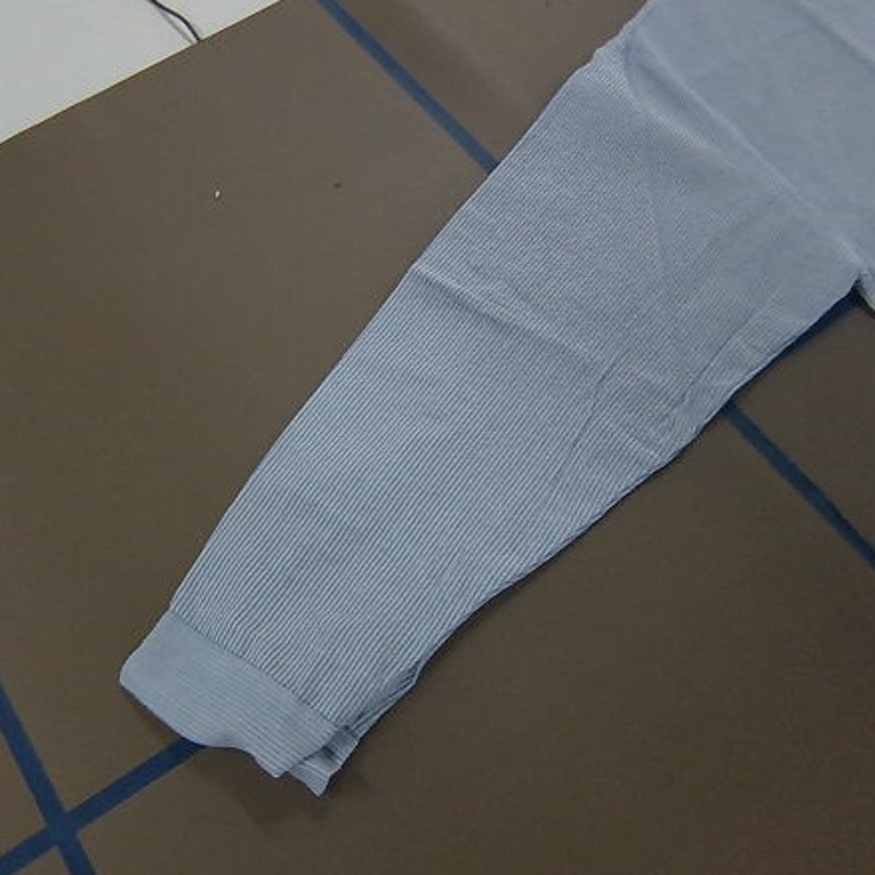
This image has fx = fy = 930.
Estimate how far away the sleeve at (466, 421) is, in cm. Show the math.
Actual size ≈ 40.2 cm
Edges: (164, 718), (750, 145)
Size in pixels = sqrt((750 - 164)^2 + (718 - 145)^2) = 820 px
Depth = focal length * actual size / size in pixels = 930 * 40.2 / 820 = 45.6 cm
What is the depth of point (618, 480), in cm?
42.5
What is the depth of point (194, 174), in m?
0.48
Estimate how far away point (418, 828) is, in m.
0.39
